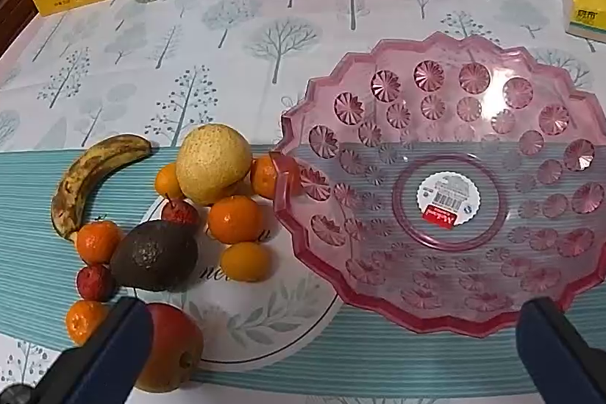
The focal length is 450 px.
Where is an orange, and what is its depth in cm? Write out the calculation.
Position in the image: (237, 221)
Endpoints: (231, 195), (238, 242)
Span in the image = sqrt((238 - 231)^2 + (242 - 195)^2) = 48 px
Real span ≈ 3.8 cm
Depth = focal length * real span / span in the image = 450 * 3.8 / 48 = 35.6 cm
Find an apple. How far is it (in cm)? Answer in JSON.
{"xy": [176, 353], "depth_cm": 27.3}
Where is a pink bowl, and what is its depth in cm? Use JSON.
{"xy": [449, 180], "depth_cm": 38.6}
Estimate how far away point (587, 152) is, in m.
0.332
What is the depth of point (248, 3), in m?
0.610
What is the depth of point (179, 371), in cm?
27.4
